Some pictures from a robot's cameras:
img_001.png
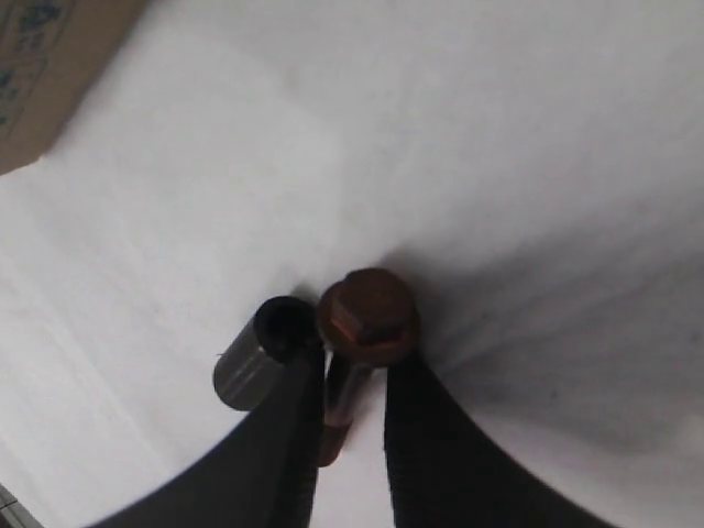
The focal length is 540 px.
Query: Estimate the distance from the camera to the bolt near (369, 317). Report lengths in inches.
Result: 3.7 in
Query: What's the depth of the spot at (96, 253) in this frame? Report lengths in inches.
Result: 7.1 in
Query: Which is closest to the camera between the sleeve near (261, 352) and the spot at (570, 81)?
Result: The spot at (570, 81)
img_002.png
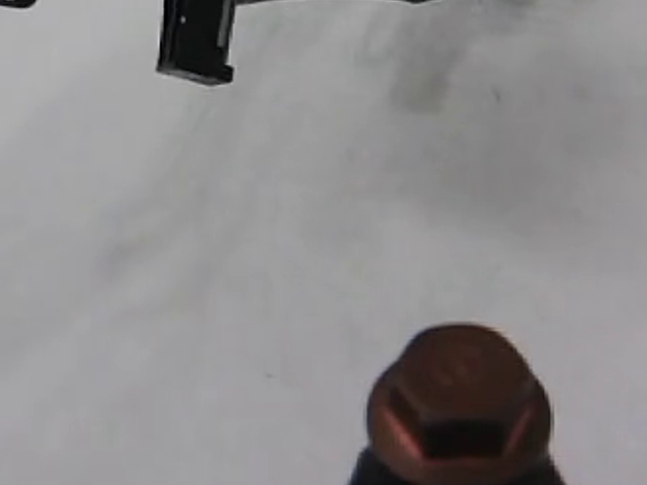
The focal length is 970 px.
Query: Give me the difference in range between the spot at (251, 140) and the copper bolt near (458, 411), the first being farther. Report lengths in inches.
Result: 13.1 in
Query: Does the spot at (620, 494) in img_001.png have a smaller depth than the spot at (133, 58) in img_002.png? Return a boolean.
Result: True
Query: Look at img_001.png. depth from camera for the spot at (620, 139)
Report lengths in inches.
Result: 2.9 in
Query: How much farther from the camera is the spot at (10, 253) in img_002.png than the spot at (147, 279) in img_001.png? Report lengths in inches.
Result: 11.7 in
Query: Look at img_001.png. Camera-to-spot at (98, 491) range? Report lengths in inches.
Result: 12.9 in
